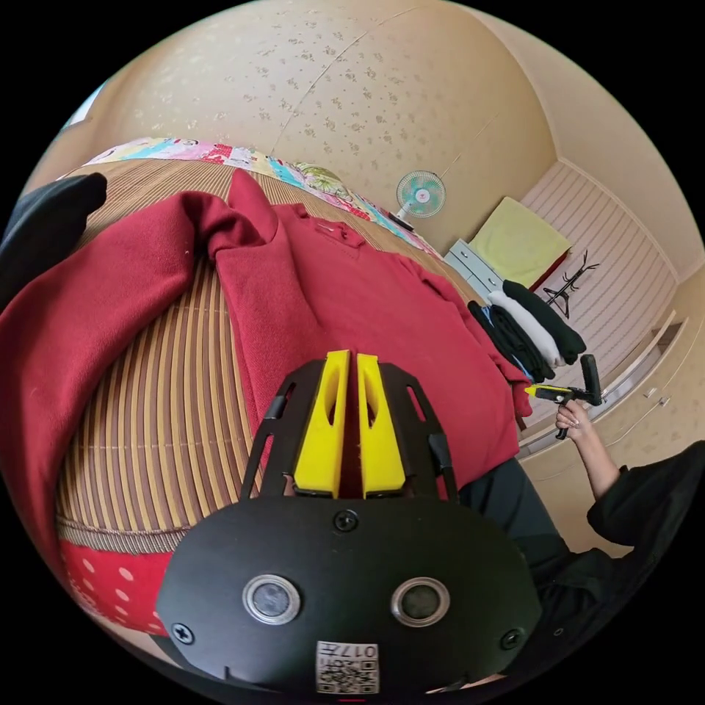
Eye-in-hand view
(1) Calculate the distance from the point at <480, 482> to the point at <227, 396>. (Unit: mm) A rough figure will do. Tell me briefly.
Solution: Approximately 511 millimetres.
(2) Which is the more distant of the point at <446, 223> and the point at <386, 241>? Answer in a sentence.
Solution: The more distant is the point at <446, 223>.
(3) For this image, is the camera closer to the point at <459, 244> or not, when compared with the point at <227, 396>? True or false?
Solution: False.
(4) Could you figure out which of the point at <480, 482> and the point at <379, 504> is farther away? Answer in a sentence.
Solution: The point at <480, 482> is the farther one.
